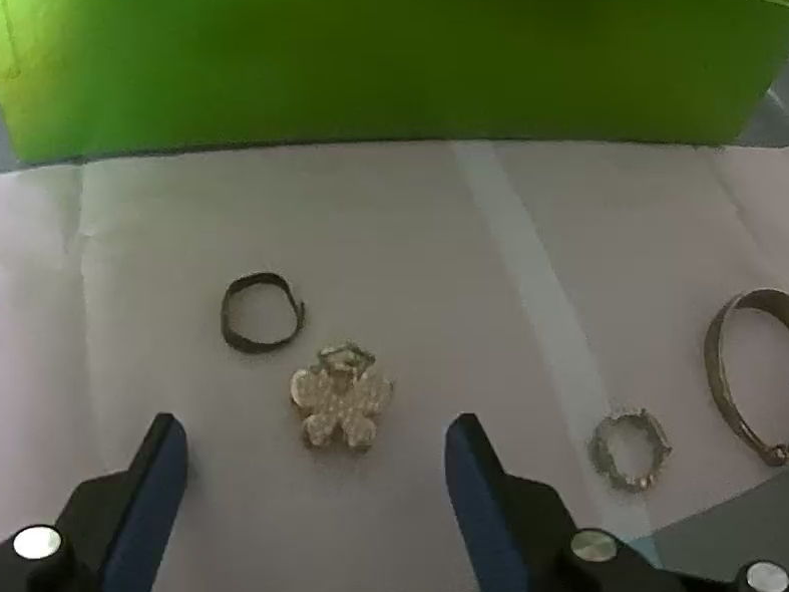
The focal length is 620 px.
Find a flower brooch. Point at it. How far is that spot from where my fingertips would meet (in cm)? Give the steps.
Where the fingertips would meet: at (313, 430), depth ≈ 13.1 cm
Flower brooch: at (339, 408), depth ≈ 13.1 cm
Forward = object depth - fingertip depth = 13.1 - 13.1 = 0.0 cm
Right of the fingertips ≈ 0.6 cm
Down from the fingertips ≈ -0.5 cm
Total distance = √(forward² + right² + down²) = √(0.0² + 0.6² + (-0.5)²) = 0.8 cm
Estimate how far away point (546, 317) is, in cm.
15.7
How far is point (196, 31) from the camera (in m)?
0.143
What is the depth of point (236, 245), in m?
0.160
